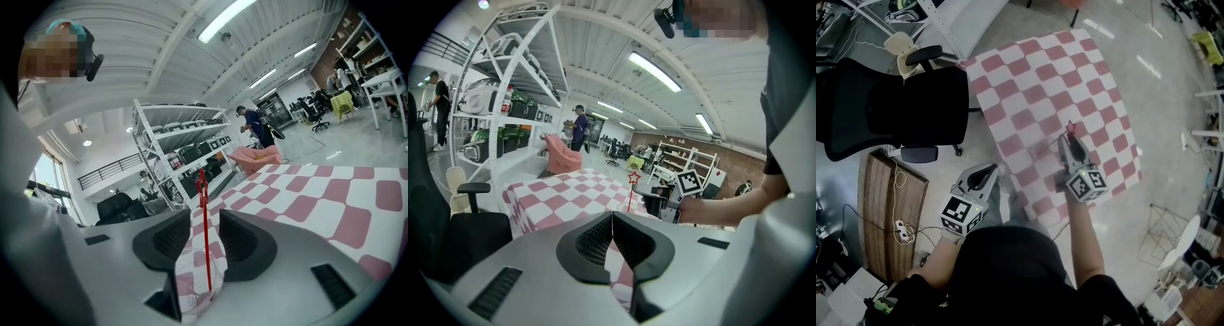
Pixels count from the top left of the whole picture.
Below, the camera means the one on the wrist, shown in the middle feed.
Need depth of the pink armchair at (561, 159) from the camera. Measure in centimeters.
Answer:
about 140.2 centimeters
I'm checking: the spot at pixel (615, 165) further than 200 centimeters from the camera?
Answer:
yes
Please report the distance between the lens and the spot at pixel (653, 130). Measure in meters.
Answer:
about 5.423 meters
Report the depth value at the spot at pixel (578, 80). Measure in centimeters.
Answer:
about 297.7 centimeters
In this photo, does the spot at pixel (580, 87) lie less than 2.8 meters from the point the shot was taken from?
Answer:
no
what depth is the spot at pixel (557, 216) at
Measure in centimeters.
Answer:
about 28.6 centimeters
